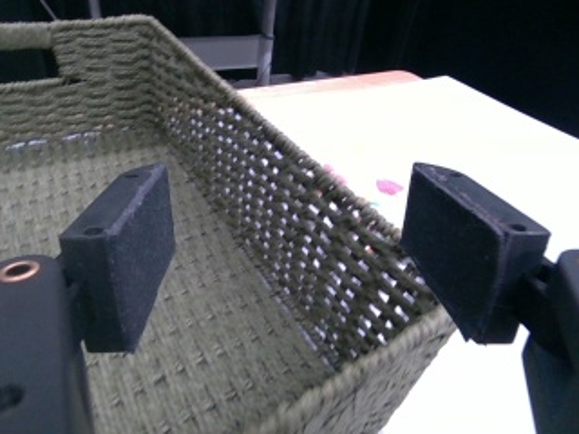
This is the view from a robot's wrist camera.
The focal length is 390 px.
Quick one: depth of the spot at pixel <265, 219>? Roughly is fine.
0.27 meters.
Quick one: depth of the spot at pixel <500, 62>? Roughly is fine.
1.10 meters.
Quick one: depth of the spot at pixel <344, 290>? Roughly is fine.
0.21 meters.
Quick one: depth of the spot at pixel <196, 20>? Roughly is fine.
1.73 meters.
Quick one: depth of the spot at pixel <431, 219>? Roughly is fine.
0.10 meters.
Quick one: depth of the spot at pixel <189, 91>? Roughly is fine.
0.32 meters.
